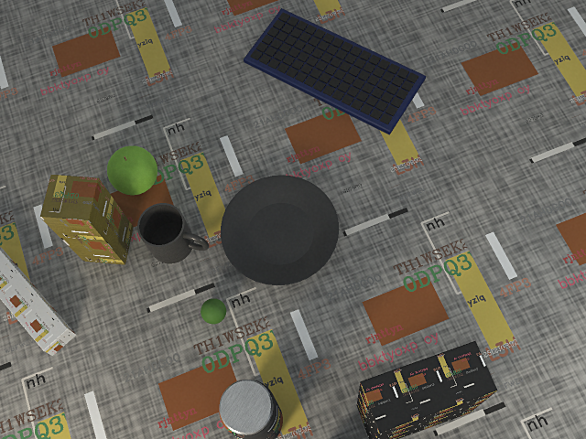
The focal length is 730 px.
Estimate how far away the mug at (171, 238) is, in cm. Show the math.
Real size ≈ 9.8 cm
Edges: (146, 209), (186, 255)
Apparent size = sqrt((186 - 146)^2 + (255 - 209)^2) = 61 px
Depth = focal length * real size / apparent size = 730 * 9.8 / 61 = 117.3 cm
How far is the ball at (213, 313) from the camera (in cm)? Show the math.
Real size ≈ 3.8 cm
Edges: (213, 298), (213, 323)
Apparent size = 323 - 298 = 25 px
Depth = focal length * real size / apparent size = 730 * 3.8 / 25 = 111.0 cm
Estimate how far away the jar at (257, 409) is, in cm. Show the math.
Real size ≈ 8.5 cm
Edges: (219, 409), (280, 409)
Apparent size = 280 - 219 = 61 px
Depth = focal length * real size / apparent size = 730 * 8.5 / 61 = 101.7 cm
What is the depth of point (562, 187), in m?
1.195
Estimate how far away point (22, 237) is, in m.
1.218
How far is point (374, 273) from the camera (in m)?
1.158
